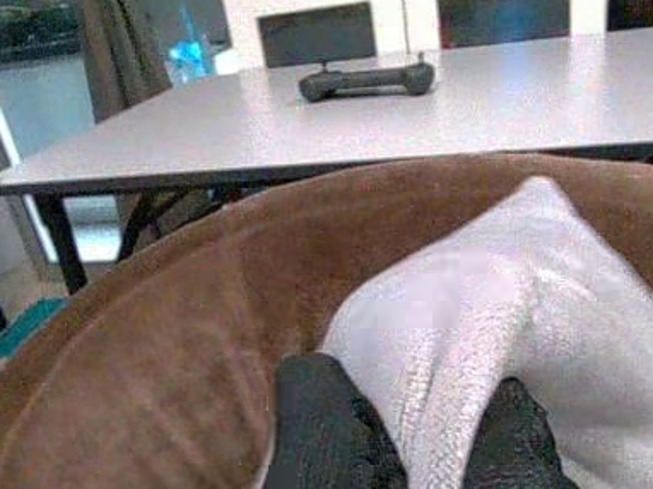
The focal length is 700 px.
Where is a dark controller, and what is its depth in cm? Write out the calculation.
Location: (364, 81)
Edge pixels: (298, 85), (434, 76)
Apparent size = √((434 - 298)² + (85 - 76)²) = 136 px
Real size ≈ 20.4 cm
Distance from the camera = focal length · real size / apparent size = 700 · 20.4 / 136 = 105.0 cm
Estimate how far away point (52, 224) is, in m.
0.967
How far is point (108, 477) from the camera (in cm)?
59.5
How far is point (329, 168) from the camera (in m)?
0.785
